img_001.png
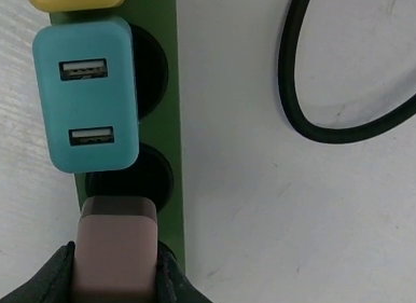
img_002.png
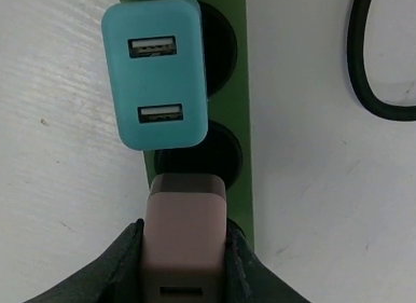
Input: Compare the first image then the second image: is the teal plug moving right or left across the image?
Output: right
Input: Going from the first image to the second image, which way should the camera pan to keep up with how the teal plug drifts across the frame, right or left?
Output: right
